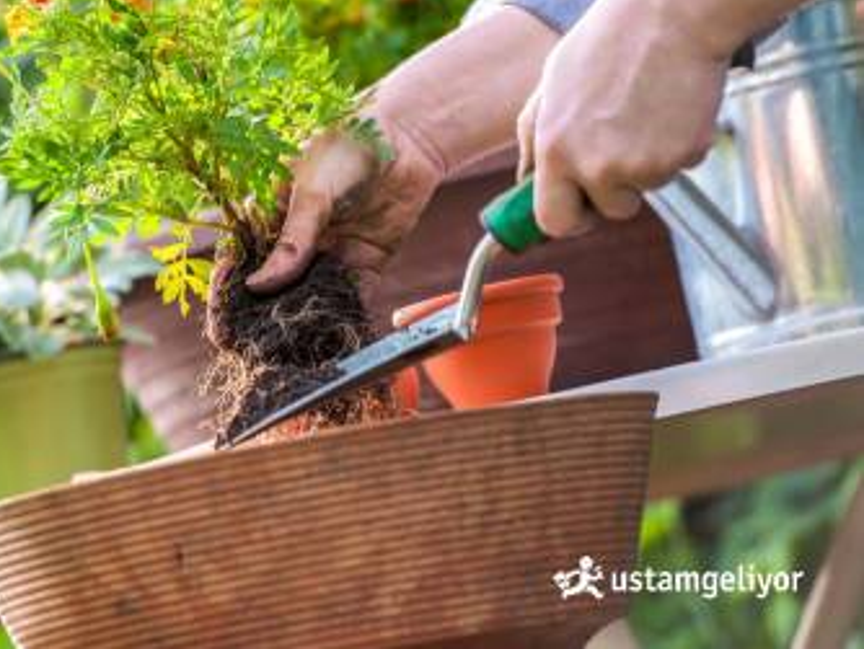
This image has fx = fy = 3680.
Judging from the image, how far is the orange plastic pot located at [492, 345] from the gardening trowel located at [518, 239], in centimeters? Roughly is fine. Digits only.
23
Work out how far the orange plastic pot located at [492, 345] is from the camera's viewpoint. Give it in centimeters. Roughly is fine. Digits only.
200
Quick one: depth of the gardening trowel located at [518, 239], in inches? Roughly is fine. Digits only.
70
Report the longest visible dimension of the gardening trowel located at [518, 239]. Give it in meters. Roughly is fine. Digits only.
0.26
